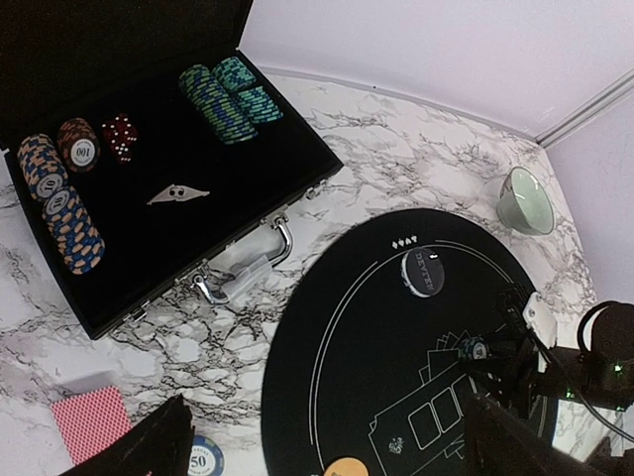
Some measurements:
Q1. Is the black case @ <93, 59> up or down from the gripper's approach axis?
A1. up

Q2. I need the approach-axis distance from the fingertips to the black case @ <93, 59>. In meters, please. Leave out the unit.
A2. 0.217

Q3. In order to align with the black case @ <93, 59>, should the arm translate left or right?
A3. left

